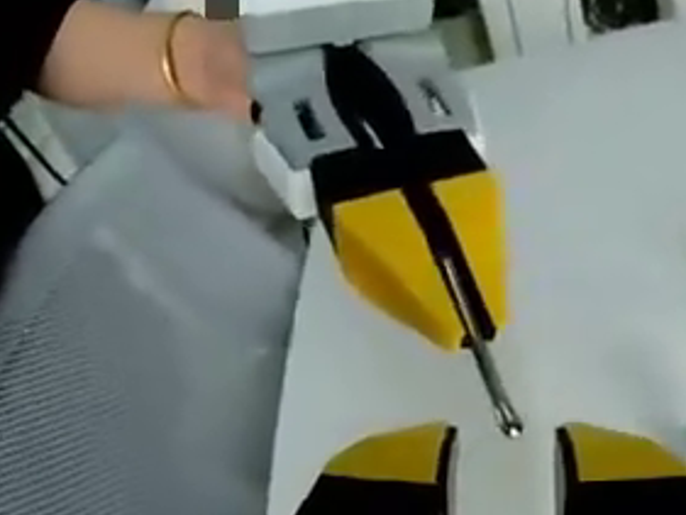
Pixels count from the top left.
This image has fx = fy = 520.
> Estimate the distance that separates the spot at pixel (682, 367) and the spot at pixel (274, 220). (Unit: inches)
About 12.4 in
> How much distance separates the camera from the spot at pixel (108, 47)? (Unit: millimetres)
About 315 mm
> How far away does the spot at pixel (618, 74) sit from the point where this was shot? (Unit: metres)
About 0.420 m
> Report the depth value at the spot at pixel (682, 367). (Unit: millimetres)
About 206 mm
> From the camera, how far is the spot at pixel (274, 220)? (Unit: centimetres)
About 42.0 cm
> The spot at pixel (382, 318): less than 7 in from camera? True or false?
False
